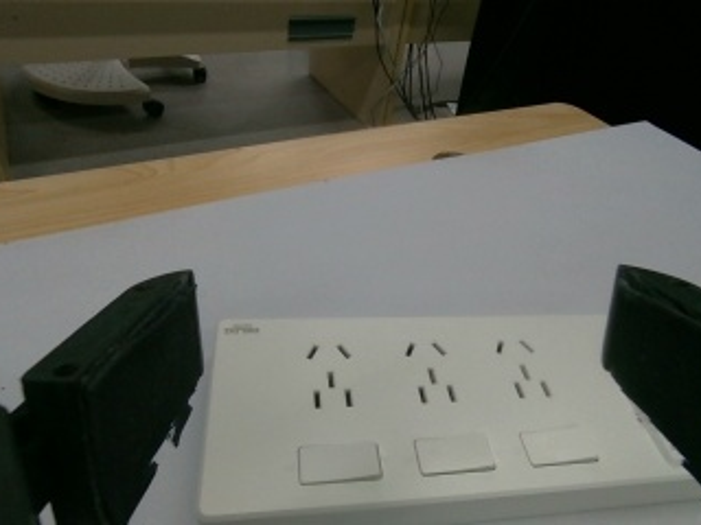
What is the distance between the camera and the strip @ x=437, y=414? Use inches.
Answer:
It's about 7.6 in away.
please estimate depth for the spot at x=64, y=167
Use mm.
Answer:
Depth: 1386 mm.
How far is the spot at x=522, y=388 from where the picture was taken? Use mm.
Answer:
The camera is 207 mm from the spot at x=522, y=388.
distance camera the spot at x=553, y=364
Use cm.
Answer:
Its depth is about 21.9 cm.
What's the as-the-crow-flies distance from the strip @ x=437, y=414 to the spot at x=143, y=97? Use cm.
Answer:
Roughly 170.4 cm in a straight line.
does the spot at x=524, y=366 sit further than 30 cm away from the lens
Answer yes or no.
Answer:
No.
